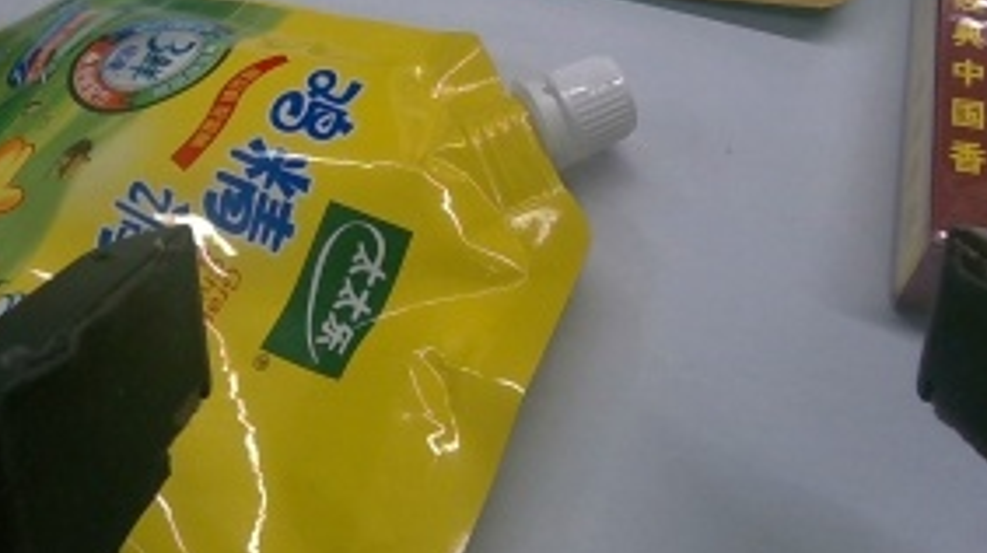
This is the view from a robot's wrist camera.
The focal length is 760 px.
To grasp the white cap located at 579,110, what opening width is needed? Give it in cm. Looks like 2.1 cm.
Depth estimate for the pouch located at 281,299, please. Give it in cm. About 15.2 cm.
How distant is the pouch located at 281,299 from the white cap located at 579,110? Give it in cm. It comes to 7.3 cm.
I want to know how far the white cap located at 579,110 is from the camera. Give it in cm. Its depth is about 16.2 cm.
